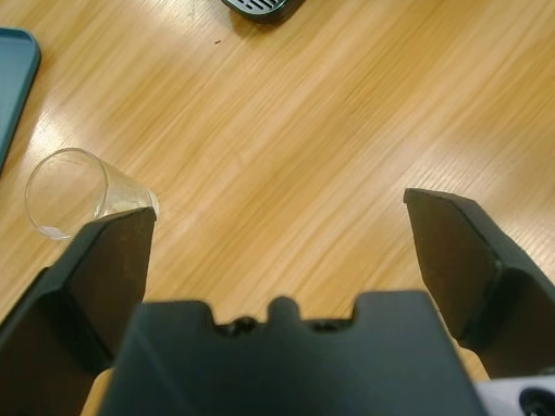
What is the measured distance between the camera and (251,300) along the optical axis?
294mm

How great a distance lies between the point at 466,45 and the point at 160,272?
0.364 m

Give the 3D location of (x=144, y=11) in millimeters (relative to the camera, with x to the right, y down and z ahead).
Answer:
(-149, -220, 378)

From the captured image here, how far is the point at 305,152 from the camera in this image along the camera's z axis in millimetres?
316

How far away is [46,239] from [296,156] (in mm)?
276

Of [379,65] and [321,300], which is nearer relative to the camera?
[321,300]

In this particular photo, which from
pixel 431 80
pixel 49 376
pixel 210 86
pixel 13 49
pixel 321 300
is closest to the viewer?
pixel 49 376

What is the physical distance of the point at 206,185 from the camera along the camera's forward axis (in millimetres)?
325

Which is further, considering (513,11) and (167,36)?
(167,36)

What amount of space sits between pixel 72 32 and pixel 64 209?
8.70 inches

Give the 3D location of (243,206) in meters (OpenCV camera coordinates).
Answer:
(-0.033, -0.001, 0.315)

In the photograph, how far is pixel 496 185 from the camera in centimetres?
28.3

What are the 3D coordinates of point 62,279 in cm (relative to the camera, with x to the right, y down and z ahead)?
(-4.9, 1.6, 7.3)

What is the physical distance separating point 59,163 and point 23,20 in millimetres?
267

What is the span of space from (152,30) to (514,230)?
414mm

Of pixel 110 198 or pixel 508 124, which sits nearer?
pixel 110 198

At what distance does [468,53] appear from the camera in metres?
0.310

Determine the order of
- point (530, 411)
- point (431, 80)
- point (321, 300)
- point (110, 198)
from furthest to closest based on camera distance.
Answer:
point (431, 80), point (321, 300), point (110, 198), point (530, 411)

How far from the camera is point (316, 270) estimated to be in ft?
0.956

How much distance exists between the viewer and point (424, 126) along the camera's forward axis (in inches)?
11.92

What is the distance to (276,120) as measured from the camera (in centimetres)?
32.7

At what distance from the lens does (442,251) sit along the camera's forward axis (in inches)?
3.73
